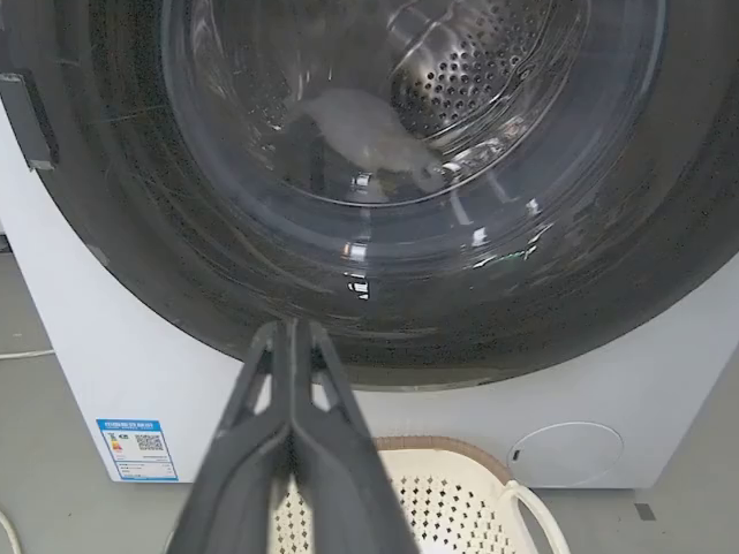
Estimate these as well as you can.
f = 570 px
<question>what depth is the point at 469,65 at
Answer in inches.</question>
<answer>15.9</answer>
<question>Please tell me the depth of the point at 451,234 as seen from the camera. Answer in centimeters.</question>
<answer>46.3</answer>
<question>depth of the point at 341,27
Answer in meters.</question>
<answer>0.386</answer>
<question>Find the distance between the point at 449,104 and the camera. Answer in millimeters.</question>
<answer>420</answer>
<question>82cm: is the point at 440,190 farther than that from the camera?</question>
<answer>No.</answer>
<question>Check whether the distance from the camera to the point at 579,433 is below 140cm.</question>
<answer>Yes.</answer>
